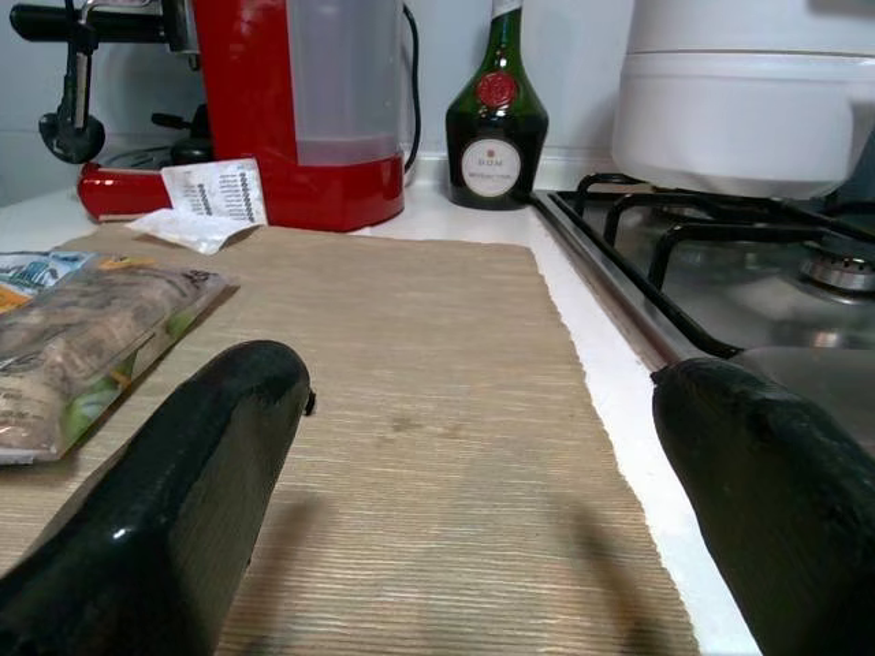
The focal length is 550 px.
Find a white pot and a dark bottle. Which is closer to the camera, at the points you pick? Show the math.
White pot: at (740, 123), depth ≈ 37.6 cm
Dark bottle: at (496, 119), depth ≈ 49.2 cm
Compare the depths: 37.6 < 49.2
Closer: white pot
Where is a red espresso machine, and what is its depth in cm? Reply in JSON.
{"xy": [302, 74], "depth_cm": 38.4}
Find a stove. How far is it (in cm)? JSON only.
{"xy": [760, 283], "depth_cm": 31.2}
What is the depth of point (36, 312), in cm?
20.3
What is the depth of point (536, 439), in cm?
18.0
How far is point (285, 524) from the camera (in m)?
0.143
